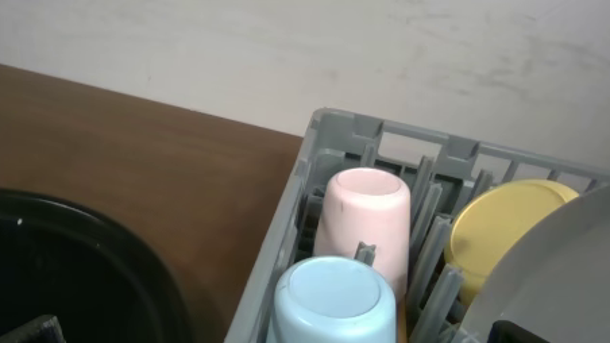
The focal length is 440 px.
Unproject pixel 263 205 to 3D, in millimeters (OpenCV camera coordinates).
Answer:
(-45, 37, 464)

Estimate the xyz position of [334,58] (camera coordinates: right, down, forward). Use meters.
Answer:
(0.037, -0.149, 0.588)

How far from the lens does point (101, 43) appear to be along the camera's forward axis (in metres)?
0.634

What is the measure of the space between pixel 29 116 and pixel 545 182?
22.61 inches

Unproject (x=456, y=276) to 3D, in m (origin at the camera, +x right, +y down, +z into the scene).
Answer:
(0.089, 0.062, 0.264)

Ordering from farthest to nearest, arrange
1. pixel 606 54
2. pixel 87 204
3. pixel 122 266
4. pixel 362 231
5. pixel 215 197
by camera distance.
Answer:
pixel 606 54 > pixel 215 197 > pixel 87 204 > pixel 122 266 > pixel 362 231

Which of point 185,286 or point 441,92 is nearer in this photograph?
point 185,286

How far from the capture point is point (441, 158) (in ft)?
1.515

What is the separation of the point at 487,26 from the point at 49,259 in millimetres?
530

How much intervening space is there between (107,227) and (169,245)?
56mm

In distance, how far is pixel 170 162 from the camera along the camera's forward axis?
505 mm

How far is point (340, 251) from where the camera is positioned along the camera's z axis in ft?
0.993

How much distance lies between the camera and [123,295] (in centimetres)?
31.2

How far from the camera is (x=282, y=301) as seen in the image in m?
0.201

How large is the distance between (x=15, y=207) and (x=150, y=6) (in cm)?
35.8

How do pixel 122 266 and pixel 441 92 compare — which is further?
pixel 441 92

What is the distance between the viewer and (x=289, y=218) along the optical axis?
0.873 feet

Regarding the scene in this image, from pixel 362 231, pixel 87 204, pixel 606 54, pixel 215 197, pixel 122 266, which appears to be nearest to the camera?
pixel 362 231

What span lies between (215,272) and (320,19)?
36.2cm

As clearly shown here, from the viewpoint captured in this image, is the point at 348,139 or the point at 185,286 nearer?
the point at 185,286

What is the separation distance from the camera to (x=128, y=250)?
337 millimetres

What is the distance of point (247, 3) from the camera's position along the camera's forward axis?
1.893 ft

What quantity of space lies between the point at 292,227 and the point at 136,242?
0.138 meters
